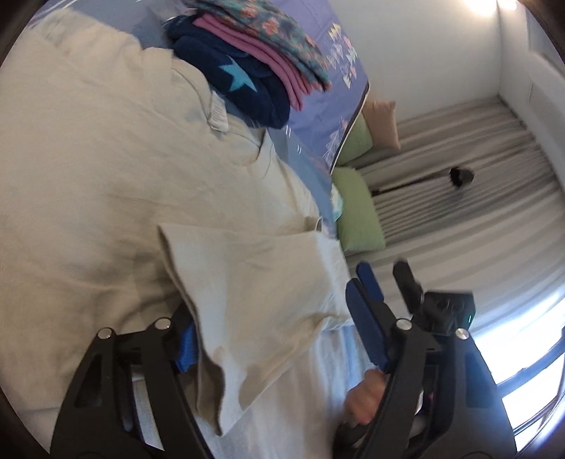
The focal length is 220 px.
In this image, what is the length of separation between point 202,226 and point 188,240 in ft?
0.098

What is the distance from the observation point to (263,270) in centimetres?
17.1

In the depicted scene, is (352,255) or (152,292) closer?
(152,292)

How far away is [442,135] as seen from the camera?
1.211 metres

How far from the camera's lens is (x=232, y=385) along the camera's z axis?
101 mm

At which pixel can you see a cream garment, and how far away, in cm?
(117, 184), 8.3 cm

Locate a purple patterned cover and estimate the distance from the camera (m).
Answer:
(318, 117), 0.865 m

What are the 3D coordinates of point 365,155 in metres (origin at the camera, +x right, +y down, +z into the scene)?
(0.628, -0.523, 1.511)

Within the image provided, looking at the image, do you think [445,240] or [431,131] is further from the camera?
[431,131]

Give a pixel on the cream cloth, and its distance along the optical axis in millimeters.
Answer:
[247,282], 150 millimeters

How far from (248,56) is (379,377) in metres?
0.388

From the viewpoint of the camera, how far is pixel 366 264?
8.55 inches

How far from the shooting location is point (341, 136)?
3.478ft

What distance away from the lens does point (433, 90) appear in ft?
3.645

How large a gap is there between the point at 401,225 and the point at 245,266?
132.0 cm

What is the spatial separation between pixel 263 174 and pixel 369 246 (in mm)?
1005

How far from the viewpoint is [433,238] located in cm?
112.2

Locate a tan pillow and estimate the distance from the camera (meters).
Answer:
(383, 120), 1.180 meters

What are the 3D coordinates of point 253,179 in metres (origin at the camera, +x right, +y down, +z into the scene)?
(-0.029, -0.044, 0.212)

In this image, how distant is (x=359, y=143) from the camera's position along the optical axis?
129.7cm
